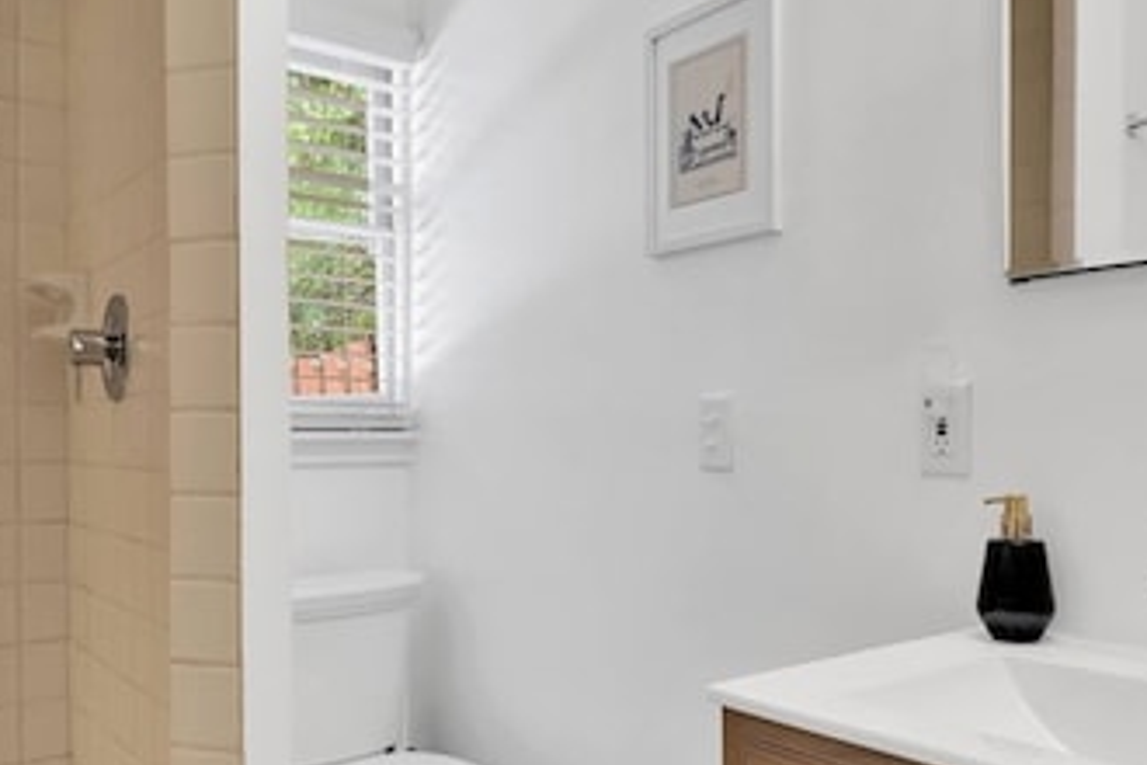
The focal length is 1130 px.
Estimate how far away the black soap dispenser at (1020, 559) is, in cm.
132.0
